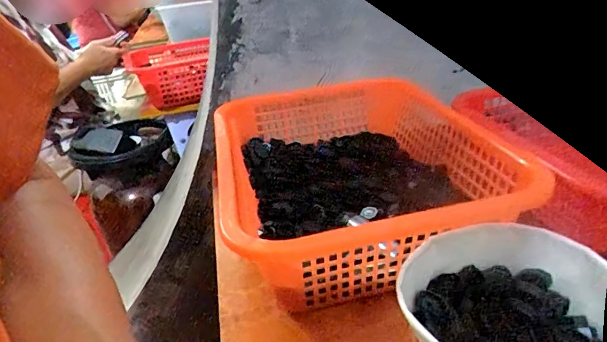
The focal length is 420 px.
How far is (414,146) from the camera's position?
487 mm

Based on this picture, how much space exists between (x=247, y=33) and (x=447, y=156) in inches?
13.35

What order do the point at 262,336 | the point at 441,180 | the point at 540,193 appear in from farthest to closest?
1. the point at 441,180
2. the point at 262,336
3. the point at 540,193

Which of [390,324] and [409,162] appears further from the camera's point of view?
[409,162]

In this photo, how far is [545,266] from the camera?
292mm

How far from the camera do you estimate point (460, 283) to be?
29.5 cm

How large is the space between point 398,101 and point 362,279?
329 millimetres

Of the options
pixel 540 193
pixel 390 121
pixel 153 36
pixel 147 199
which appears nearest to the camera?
pixel 540 193

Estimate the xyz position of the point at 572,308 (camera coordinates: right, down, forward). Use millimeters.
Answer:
(174, 89, 274)

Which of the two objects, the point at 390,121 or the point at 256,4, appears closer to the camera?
the point at 256,4

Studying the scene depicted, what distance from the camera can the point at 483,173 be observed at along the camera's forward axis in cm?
37.4

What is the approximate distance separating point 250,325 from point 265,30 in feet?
1.172

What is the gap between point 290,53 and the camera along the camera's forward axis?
51.7 centimetres

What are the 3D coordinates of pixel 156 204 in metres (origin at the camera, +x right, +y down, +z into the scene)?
(-0.329, 0.075, 0.945)

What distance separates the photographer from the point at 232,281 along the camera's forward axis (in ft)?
1.253

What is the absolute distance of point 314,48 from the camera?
467 mm

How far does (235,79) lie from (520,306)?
0.437m

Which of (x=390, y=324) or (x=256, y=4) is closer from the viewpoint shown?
(x=390, y=324)

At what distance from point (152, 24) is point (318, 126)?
1657mm

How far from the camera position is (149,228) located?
3.177 feet

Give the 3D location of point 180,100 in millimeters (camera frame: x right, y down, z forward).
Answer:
(-245, -141, 842)

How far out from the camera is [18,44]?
24.4 centimetres

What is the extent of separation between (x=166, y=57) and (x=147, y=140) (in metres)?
0.230
